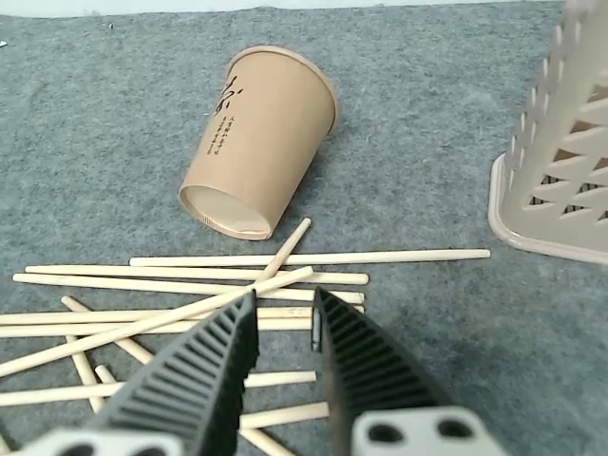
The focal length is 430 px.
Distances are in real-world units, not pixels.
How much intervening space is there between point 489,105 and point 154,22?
28.8cm

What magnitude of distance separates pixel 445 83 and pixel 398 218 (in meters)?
0.118

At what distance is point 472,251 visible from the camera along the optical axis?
0.703ft

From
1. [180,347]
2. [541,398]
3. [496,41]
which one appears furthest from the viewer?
[496,41]

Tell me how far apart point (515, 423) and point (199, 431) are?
0.148 metres

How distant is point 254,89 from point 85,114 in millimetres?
171

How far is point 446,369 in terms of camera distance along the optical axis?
18.8 centimetres

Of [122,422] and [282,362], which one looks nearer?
[122,422]

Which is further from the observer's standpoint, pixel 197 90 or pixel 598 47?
pixel 197 90

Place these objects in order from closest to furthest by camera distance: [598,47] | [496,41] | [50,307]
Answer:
[598,47]
[50,307]
[496,41]

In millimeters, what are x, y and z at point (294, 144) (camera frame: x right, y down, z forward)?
(-4, -43, 214)

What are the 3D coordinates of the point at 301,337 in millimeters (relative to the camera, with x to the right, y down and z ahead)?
(-1, 50, 201)

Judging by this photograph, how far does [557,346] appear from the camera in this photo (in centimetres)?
18.8

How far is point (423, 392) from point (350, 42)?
0.301 metres

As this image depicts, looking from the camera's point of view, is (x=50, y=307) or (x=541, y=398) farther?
(x=50, y=307)

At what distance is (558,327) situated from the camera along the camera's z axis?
19.2 centimetres

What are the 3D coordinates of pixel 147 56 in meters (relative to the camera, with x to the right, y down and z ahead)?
(-0.126, -0.142, 0.350)

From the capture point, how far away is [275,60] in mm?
214

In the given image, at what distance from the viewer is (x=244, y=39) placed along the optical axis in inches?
13.84

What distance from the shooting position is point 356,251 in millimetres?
224

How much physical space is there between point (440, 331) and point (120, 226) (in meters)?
0.185

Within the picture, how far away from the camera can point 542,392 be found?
0.587 feet

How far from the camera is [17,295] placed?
0.233 meters
